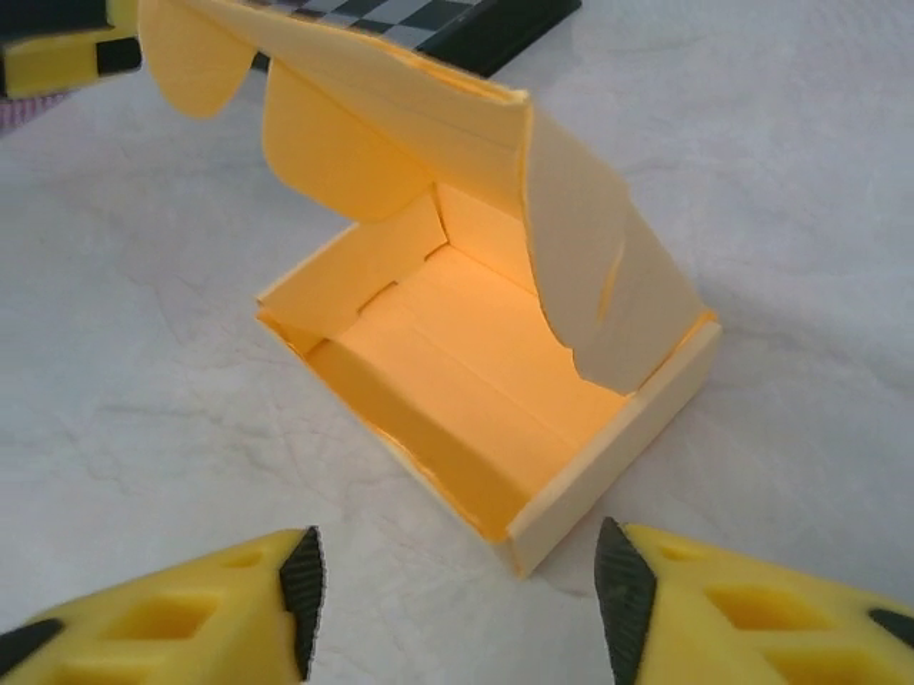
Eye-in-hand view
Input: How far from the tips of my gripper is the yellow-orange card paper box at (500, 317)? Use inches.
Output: It measures 6.9 in.
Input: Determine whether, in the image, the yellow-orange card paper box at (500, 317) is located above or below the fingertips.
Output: In the image, the yellow-orange card paper box at (500, 317) is above the fingertips.
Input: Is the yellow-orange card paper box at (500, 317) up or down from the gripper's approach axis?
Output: Move down.
